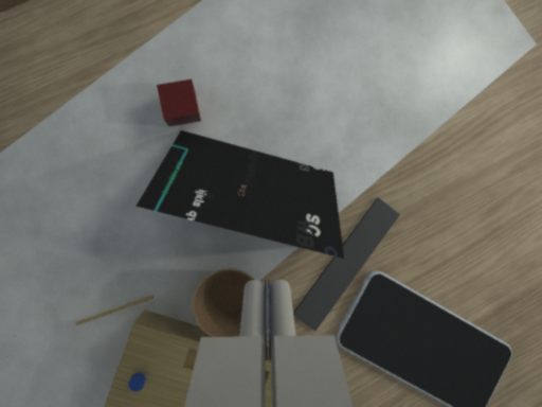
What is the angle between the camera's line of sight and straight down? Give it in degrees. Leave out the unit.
6

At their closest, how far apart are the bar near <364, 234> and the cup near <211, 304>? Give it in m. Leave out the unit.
0.04

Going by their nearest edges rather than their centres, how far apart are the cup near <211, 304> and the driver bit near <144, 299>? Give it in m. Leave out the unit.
0.04

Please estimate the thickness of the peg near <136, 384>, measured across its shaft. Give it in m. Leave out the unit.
0.01

